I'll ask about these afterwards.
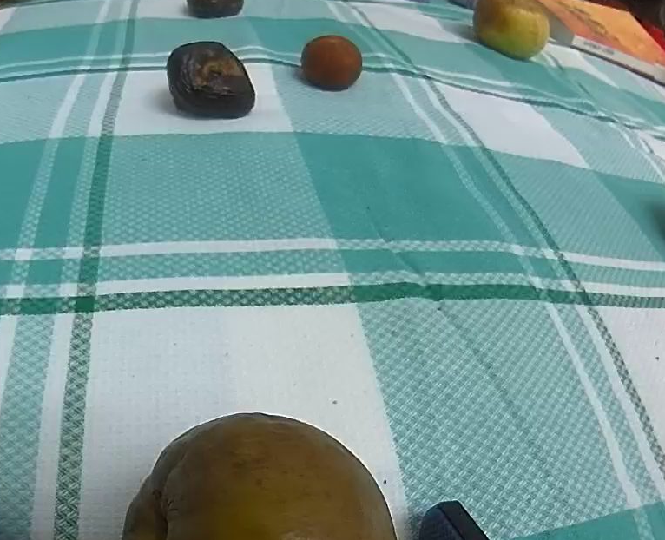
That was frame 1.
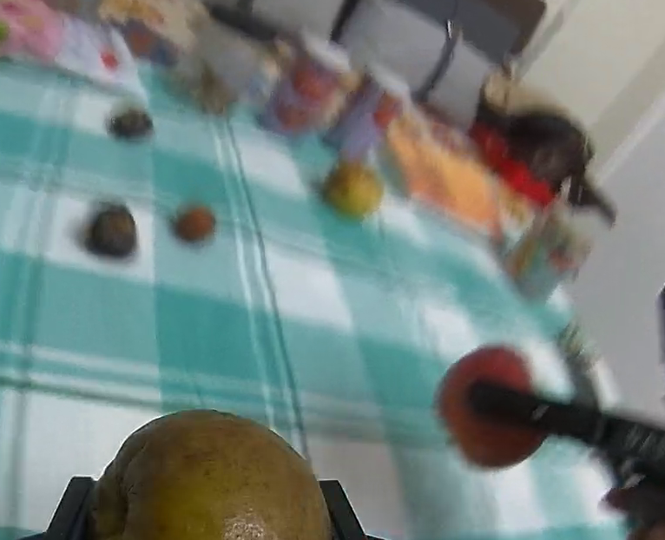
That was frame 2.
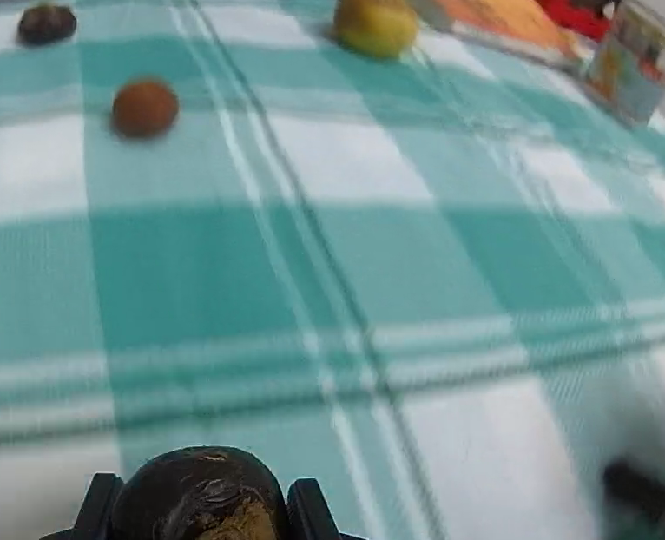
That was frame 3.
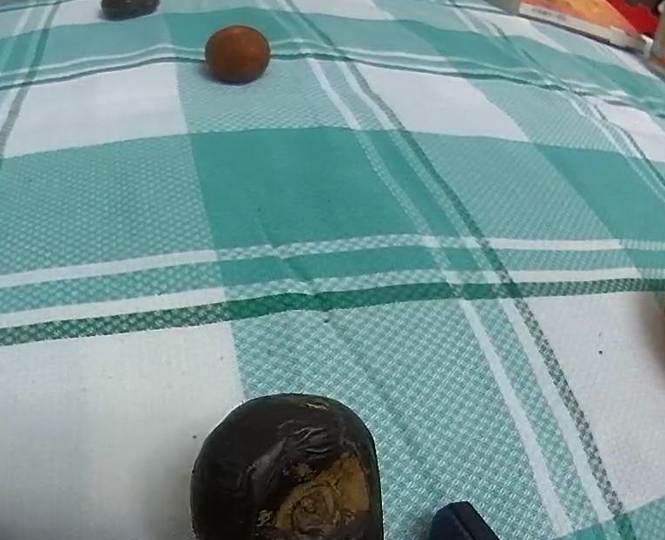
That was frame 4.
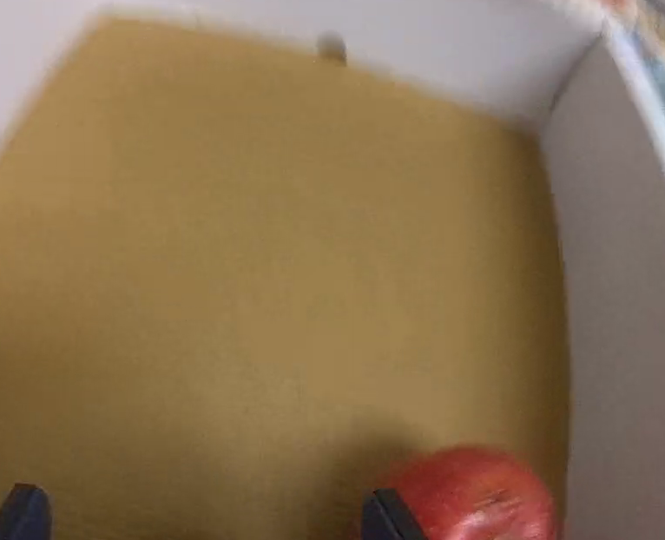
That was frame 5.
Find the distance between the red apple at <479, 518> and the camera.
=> Around 5.2 inches.
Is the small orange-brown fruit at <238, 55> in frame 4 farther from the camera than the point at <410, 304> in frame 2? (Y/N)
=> N.
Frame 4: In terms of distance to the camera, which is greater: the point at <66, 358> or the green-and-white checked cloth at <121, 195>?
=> The green-and-white checked cloth at <121, 195>.
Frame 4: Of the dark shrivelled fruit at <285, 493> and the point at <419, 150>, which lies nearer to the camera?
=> The dark shrivelled fruit at <285, 493>.
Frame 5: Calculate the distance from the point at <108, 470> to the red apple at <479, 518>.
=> Around 4.7 inches.
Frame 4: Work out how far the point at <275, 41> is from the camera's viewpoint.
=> Around 11.9 inches.
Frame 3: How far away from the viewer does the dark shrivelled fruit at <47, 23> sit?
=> Around 11.4 inches.
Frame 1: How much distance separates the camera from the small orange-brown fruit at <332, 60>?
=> Around 10.4 inches.
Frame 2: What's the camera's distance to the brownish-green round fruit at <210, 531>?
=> Around 3.0 inches.
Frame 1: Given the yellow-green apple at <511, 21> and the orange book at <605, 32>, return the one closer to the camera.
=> The yellow-green apple.
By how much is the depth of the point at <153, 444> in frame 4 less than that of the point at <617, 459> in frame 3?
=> 3.6 inches.
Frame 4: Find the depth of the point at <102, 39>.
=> Around 11.4 inches.
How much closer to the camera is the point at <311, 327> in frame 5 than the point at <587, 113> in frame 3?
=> 11.0 inches.
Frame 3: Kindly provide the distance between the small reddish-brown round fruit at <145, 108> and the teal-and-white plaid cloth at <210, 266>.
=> Around 3.6 inches.
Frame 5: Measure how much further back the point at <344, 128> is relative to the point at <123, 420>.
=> Around 4.3 inches.
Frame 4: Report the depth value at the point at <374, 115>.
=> Around 9.7 inches.
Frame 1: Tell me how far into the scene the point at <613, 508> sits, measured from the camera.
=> Around 5.0 inches.
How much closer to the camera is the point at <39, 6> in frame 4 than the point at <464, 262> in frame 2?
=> 13.2 inches.
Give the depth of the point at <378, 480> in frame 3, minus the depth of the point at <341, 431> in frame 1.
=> 1.4 inches.
